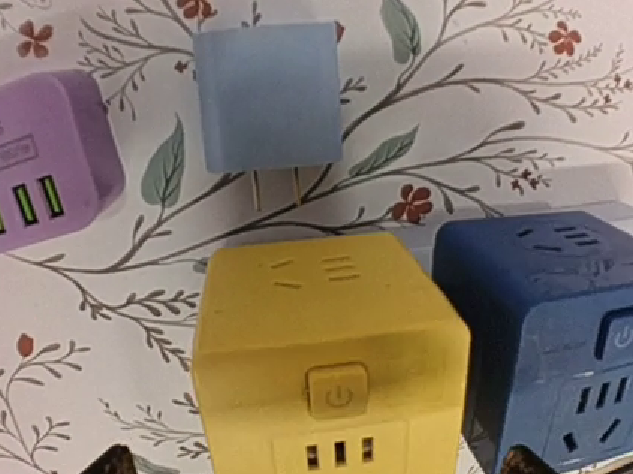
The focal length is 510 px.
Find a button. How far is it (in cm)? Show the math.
Position in the image: (337, 388)
Endpoints: (309, 393), (367, 388)
Apparent span = sqrt((367 - 309)^2 + (393 - 388)^2) = 58 px
Real span ≈ 1.2 cm
Distance from the camera = focal length * real span / apparent span = 510 * 1.2 / 58 = 10.6 cm
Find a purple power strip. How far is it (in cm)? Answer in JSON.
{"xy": [14, 168], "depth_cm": 13.2}
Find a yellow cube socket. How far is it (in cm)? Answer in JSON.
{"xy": [329, 359], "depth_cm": 10.0}
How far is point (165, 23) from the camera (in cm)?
15.5
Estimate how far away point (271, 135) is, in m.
0.14
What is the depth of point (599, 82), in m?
0.18
